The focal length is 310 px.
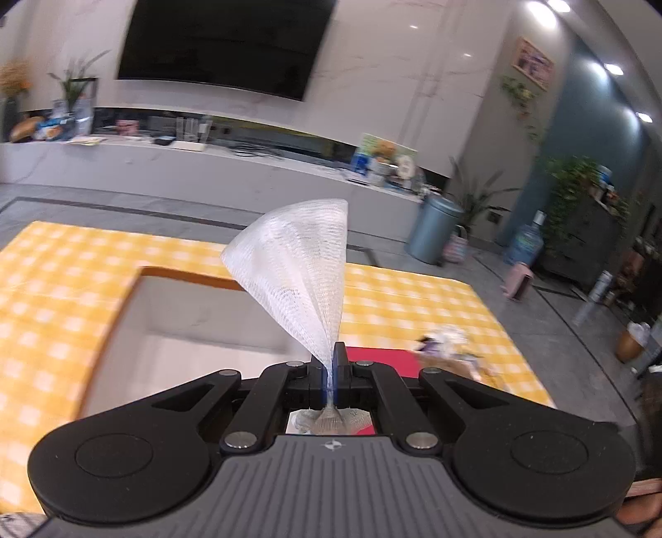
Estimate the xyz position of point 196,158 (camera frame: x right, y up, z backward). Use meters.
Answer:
(-0.744, 0.668, -1.504)

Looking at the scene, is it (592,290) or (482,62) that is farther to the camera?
(592,290)

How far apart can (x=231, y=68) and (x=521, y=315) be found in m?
2.316

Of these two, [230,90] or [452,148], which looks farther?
[452,148]

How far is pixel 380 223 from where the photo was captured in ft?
6.365

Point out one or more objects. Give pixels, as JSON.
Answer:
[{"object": "white mesh net", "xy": [298, 269]}, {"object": "red box", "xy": [381, 360]}]

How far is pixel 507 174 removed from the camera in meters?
2.162

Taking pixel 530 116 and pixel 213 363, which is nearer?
pixel 213 363

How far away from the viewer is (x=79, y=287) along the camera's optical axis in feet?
1.276

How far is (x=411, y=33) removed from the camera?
1.452 meters

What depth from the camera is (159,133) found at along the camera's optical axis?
1.568 meters

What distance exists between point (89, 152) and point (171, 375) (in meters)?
1.793

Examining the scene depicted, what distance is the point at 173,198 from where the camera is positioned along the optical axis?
5.254 ft

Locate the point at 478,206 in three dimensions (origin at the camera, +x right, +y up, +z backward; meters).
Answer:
(1.080, 0.535, -2.059)

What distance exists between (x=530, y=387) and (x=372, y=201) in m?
1.510

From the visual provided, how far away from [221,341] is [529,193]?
111.43 inches

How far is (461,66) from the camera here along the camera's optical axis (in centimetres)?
161.2

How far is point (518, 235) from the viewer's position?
7.962 ft
